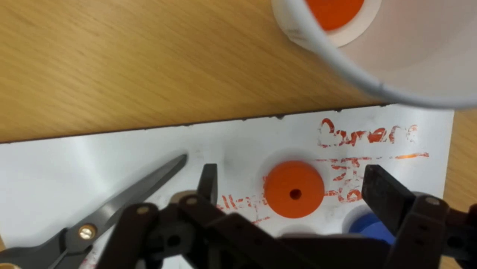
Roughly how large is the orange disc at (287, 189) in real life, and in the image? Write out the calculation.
Real size ≈ 3.7 cm
Opposite edges: (264, 189), (324, 189)
Apparent size = 324 - 264 = 60 px
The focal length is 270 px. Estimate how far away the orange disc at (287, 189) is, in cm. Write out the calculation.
Depth = focal length * real size / apparent size = 270 * 3.7 / 60 = 16.6 cm
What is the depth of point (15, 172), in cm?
17.5
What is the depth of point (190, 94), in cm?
16.8
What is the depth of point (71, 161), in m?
0.173
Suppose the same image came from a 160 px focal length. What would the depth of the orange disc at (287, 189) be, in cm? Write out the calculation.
Depth = focal length * real size / apparent size = 160 * 3.7 / 60 = 9.9 cm
